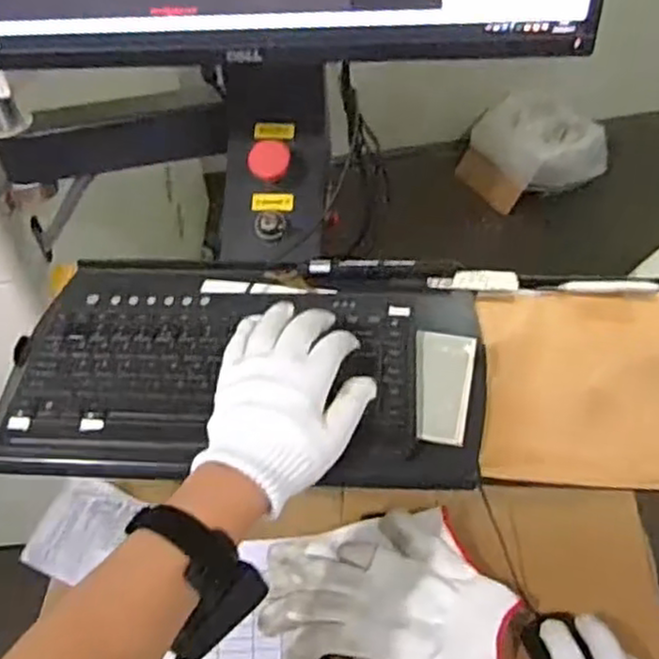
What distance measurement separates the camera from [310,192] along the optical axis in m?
0.708

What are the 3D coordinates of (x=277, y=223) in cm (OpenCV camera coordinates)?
(-4.9, -9.9, 67.6)

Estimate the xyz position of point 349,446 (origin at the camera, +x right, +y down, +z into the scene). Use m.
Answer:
(0.014, 0.083, 0.491)

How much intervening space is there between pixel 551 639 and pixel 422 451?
0.651ft

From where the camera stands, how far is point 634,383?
55.2 cm

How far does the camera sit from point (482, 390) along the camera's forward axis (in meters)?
0.553

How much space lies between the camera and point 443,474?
49.1 cm

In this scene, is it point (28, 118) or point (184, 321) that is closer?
point (184, 321)

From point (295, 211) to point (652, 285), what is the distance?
0.341m

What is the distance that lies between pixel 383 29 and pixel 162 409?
34.5 centimetres

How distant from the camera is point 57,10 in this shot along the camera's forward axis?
0.555 m

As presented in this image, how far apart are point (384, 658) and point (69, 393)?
33.4 cm

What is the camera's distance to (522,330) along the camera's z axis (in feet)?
1.983

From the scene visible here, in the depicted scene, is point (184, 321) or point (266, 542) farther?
point (266, 542)

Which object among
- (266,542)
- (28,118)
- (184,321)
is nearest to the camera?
(184,321)

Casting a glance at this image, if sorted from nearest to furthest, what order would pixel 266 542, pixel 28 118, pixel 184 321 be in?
1. pixel 184 321
2. pixel 266 542
3. pixel 28 118

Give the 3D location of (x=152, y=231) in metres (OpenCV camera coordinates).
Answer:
(-0.384, -0.209, 1.546)

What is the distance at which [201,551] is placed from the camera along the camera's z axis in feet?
1.475

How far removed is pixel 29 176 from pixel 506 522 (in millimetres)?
623

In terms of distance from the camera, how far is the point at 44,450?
0.533 metres

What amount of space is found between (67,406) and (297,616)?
0.260 metres

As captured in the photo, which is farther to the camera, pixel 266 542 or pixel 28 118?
pixel 28 118

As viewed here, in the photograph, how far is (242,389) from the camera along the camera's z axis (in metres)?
0.499
